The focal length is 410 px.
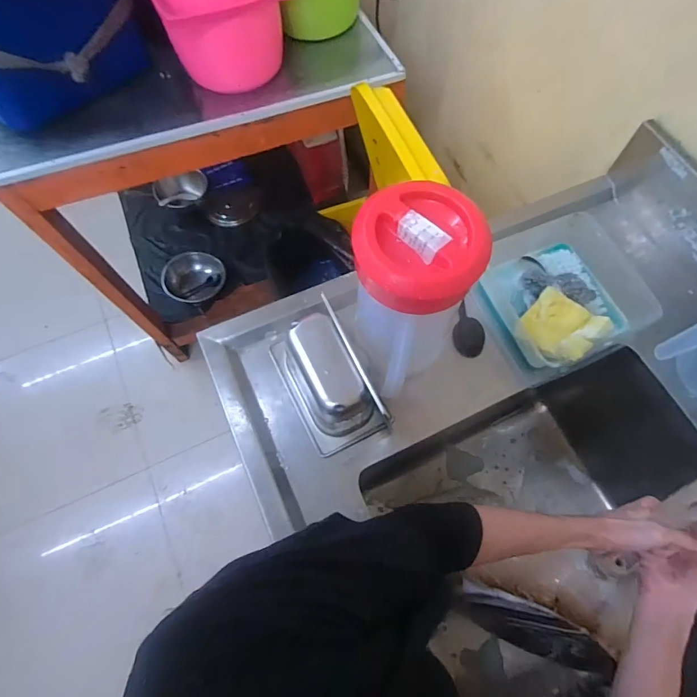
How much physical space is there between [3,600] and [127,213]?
131.6 centimetres

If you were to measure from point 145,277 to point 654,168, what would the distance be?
4.709 ft

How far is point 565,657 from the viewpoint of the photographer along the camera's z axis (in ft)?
1.74

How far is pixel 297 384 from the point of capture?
1.852ft

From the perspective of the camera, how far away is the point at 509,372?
1.885ft

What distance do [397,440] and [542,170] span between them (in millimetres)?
664

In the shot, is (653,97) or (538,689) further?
(538,689)

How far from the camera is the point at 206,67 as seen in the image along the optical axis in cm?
74.5

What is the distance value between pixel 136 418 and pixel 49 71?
3.513ft

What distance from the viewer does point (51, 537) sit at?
4.448ft

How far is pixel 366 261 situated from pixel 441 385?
27.2cm

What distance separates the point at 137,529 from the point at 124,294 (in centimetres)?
76.0

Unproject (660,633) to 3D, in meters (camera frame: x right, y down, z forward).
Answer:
(0.320, 0.293, 0.399)

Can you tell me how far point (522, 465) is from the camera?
81.9 cm

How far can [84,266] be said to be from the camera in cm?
97.2

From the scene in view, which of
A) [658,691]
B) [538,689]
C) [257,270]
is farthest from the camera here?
[257,270]

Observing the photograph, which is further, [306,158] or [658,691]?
[306,158]

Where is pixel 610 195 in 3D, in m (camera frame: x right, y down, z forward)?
(0.459, -0.266, 0.698)

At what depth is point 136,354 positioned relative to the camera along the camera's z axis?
152.2 centimetres

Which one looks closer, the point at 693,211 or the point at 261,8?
the point at 693,211

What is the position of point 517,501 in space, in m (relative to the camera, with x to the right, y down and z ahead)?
(0.340, 0.309, 0.797)

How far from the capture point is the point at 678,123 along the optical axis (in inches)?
23.04

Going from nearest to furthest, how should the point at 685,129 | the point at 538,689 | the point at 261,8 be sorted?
the point at 685,129
the point at 538,689
the point at 261,8
